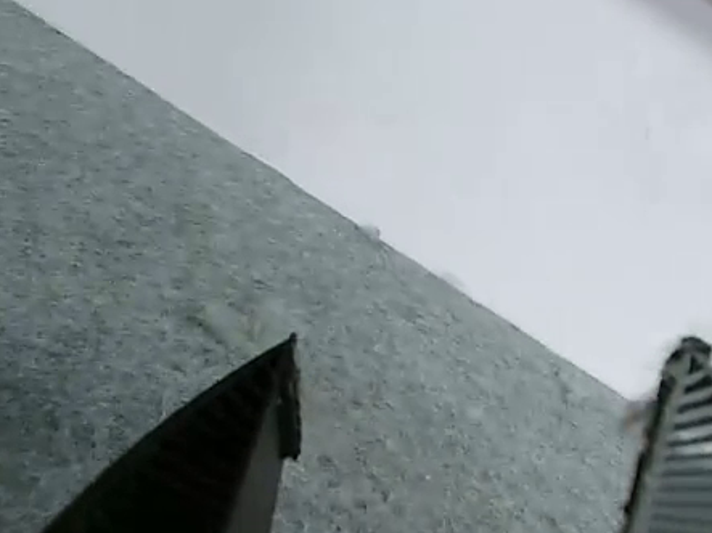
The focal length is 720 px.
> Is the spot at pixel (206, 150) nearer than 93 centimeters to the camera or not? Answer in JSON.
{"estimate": true}
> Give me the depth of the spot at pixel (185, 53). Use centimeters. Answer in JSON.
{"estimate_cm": 44.7}
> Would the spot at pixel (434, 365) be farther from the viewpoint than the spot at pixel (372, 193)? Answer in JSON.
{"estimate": false}
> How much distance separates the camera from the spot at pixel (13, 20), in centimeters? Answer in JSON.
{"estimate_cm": 43.9}
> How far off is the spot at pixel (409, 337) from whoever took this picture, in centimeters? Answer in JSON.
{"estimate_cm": 39.8}
